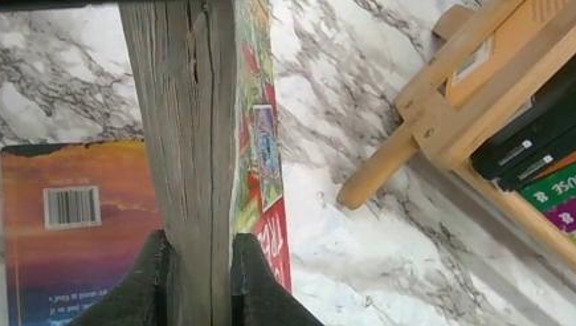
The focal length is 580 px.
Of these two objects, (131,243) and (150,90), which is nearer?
(150,90)

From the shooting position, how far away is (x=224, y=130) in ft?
0.392

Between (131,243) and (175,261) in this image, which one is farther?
(131,243)

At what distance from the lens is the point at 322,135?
43.4 centimetres

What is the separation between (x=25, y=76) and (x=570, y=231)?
14.78 inches

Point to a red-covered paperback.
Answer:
(260,155)

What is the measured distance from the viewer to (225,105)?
120 mm

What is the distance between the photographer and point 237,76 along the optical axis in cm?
12.2

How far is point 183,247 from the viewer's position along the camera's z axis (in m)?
0.119

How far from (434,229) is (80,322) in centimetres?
40.1

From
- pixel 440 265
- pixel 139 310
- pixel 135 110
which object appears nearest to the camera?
pixel 139 310

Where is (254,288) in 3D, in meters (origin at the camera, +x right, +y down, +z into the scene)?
(-0.006, 0.022, 0.102)

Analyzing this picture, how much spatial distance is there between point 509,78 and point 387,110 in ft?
0.492

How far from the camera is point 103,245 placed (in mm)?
316

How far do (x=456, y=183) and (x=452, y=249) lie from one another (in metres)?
0.055

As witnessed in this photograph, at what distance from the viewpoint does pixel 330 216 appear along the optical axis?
419 mm

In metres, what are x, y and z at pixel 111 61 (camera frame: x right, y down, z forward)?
(-0.117, -0.067, 0.373)

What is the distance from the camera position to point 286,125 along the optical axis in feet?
1.383
